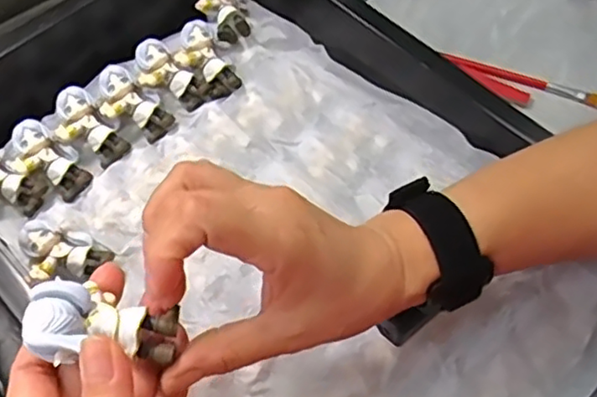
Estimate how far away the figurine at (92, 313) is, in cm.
25.3
